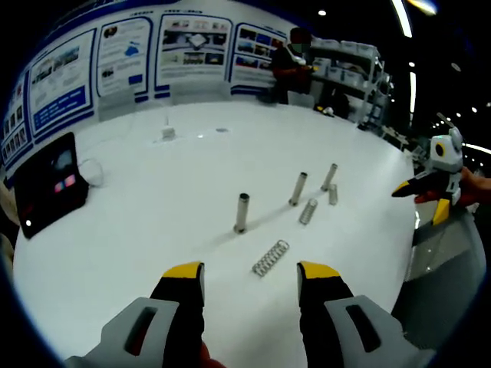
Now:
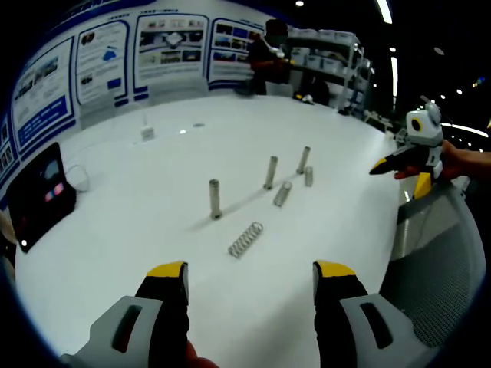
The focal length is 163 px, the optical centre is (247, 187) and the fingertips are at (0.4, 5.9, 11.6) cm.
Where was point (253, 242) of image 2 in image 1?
[277, 261]
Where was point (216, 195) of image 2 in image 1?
[245, 209]
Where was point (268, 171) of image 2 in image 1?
[296, 187]
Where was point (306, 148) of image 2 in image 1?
[333, 165]
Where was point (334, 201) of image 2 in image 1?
[356, 221]
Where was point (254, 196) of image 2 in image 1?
[279, 211]
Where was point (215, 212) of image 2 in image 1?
[239, 226]
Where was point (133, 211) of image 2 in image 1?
[149, 215]
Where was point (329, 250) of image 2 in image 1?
[349, 271]
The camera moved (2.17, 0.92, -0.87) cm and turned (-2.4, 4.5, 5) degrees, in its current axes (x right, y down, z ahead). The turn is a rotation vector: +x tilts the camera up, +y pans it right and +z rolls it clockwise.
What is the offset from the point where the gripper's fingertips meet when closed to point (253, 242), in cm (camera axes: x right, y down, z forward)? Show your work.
Match in image 1: (277, 261)
Lens distortion: too large to triangulate
Depth by eye ≈ 18.9 cm
Right of the camera ≈ 0.6 cm
Down from the camera ≈ 6.6 cm
Offset = (right, down, depth) − fingertips = (0.6, 6.6, 18.9) − (0.4, 5.9, 11.6) = (0.2, 0.7, 7.3) cm
Between the fingers? no
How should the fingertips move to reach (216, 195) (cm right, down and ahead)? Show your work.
Match in image 1: (245, 209)
Lens distortion: small
Corrected for the turn = (245, 209) rotated by (2.4, -4.5, -5) degrees = (234, 203)
Shift in x = 234 − 216 = 18 px
Pixels from centre = 234 − 247 = -13 px
Depth = (focal length × move right − pixels from centre × move ahead) ÷ shift = (163 × 2.17 − (-13) × (-0.87)) ÷ 18 = (353.71 − 11.31) ÷ 18 = 342.4 ÷ 18 = 19.0 cm
Right of the camera = (x − centre x) × depth ÷ focal length = (216 − 247) × 19.0 ÷ 163 = -3.6 cm
Down from the camera = (y − centre y) × depth ÷ focal length = (195 − 187) × 19.0 ÷ 163 = 0.9 cm
Offset = (right, down, depth) − fingertips = (-3.6, 0.9, 19.0) − (0.4, 5.9, 11.6) = (-4.0, -5.0, 7.4) cm
Between the fingers? no
